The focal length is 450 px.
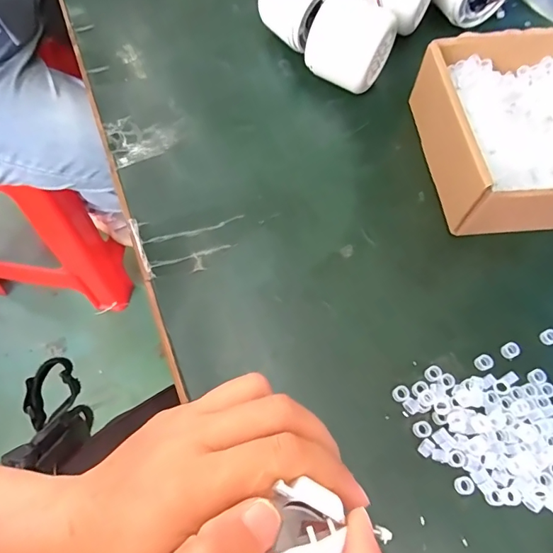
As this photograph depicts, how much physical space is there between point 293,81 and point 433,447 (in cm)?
30.2

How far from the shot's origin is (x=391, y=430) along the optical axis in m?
0.253

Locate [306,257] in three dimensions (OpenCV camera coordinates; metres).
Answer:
(0.020, -0.013, 0.300)

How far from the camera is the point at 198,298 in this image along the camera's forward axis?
27.6 cm

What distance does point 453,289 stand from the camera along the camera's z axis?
29.6cm

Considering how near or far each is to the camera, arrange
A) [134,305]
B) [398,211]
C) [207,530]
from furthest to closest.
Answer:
1. [134,305]
2. [398,211]
3. [207,530]

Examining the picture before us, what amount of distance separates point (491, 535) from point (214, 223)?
0.241 metres

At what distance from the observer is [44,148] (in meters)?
0.564

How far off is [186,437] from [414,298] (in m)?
0.176

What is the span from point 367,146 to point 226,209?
0.409 feet

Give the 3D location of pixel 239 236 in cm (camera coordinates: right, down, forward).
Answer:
(-2.5, -2.7, 30.4)

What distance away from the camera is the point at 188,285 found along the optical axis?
11.04 inches

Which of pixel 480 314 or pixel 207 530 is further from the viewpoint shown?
pixel 480 314

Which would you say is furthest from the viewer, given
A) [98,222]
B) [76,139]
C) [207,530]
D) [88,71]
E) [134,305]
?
[134,305]

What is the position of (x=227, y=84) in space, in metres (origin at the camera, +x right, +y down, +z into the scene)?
(-0.041, -0.159, 0.374)

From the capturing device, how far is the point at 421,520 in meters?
0.232

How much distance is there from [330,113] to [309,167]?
0.059m

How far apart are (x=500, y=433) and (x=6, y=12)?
721 mm

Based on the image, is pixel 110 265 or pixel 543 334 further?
pixel 110 265

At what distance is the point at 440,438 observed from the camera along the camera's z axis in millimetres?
248

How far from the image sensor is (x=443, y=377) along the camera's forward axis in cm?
26.4

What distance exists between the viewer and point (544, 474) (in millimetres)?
242

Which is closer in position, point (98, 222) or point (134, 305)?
point (98, 222)
